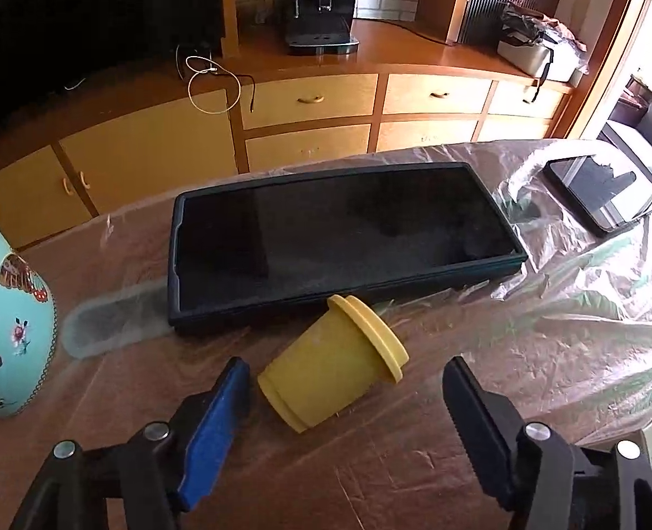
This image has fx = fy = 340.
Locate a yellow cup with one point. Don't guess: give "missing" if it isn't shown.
(332, 371)
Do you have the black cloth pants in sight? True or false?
false
